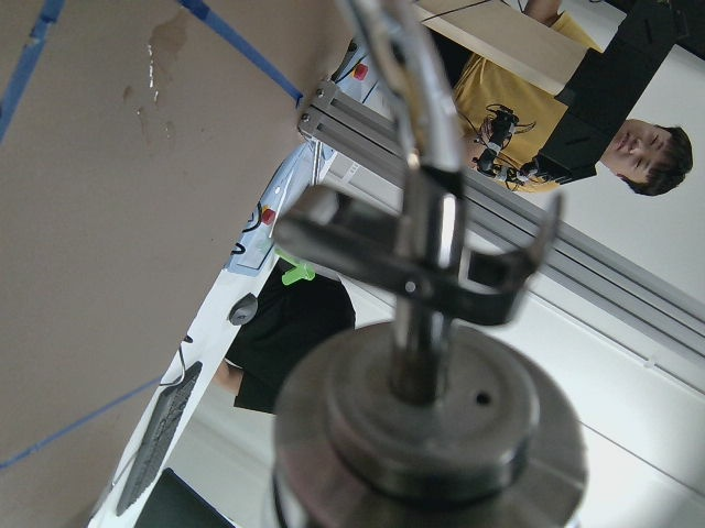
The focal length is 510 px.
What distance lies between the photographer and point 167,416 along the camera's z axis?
1.152m

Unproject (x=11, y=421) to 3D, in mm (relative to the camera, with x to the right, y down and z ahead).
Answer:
(-273, 127, 404)

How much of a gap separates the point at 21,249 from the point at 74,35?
132mm

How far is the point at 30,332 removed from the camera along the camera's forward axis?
0.361 m

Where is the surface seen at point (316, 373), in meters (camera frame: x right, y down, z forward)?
(-0.012, 0.036, 0.164)

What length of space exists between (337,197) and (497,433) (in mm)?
84

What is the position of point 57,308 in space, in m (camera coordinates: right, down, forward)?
(-0.219, 0.034, 0.376)

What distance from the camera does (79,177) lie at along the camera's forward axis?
31.9cm

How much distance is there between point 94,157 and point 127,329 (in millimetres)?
237

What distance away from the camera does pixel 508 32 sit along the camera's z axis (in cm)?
113.7

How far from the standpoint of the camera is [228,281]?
1.073 meters

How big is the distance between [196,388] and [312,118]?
37.85 inches

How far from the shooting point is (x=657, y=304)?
542mm

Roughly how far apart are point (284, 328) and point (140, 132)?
51.56 inches

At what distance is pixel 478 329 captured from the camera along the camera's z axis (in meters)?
0.173

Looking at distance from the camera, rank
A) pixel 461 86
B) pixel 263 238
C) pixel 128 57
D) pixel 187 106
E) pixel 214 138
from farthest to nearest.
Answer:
pixel 461 86 > pixel 263 238 > pixel 214 138 > pixel 187 106 > pixel 128 57

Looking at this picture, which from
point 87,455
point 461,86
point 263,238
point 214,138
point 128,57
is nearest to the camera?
point 128,57

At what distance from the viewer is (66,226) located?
0.335 metres

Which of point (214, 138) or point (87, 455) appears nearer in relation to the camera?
point (214, 138)

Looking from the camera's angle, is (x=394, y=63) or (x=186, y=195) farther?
(x=186, y=195)

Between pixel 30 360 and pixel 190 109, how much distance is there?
0.734 ft

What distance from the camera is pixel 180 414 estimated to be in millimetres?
1246

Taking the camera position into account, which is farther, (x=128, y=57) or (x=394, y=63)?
(x=128, y=57)
